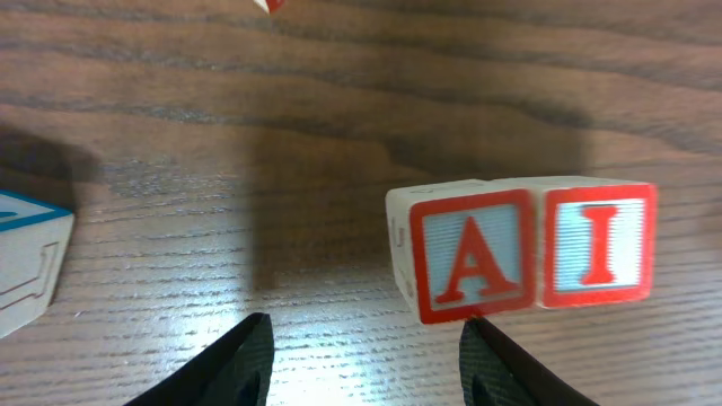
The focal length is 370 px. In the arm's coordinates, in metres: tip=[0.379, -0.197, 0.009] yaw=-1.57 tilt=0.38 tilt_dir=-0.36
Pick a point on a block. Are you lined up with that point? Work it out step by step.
Block: at (36, 224)
Going straight down, the gripper lands at: (352, 305)
Gap right in the image ≈ -0.077 m
Gap up in the image ≈ 0.029 m
Image right, in the arm's axes = (cos(yaw), sin(yaw)) = (cos(-1.57), sin(-1.57)) = (0.001, -1.000)
Image up, in the arm's axes = (-sin(yaw), cos(yaw)) = (1.000, 0.001)
Move = gap right × image right + gap up × image up = -0.077 × (0.001, -1.000) + 0.029 × (1.000, 0.001) = (0.029, 0.077) m
New position = tip + move = (0.379, -0.197) + (0.029, 0.077) = (0.408, -0.120) m
Distance to move = √(0.029² + 0.077²) = 0.082 m
Lined up (within 0.02 m)? 0.082 ≥ 0.02, so no
